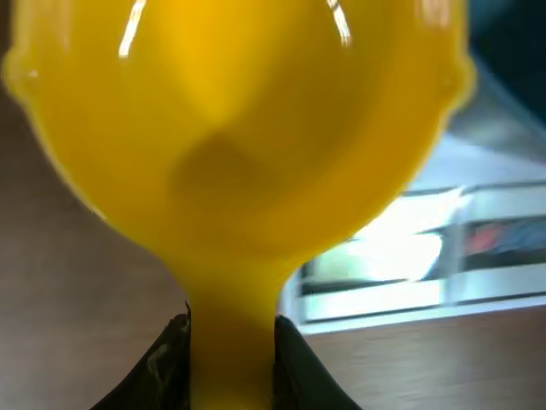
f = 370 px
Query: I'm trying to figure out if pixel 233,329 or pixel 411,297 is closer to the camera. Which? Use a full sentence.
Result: Of the two, pixel 233,329 and pixel 411,297, the one nearest the camera is pixel 233,329.
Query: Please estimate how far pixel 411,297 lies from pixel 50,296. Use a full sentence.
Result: A straight line from pixel 411,297 to pixel 50,296 would be 0.163 meters long.
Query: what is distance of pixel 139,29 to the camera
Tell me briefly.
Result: The camera is separated from pixel 139,29 by 0.074 meters.
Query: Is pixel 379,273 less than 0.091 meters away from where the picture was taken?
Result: no
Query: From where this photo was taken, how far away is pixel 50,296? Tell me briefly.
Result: The camera's distance to pixel 50,296 comes out to 0.157 meters.
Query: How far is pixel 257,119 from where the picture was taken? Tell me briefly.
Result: Pixel 257,119 sits 0.077 meters from the camera.
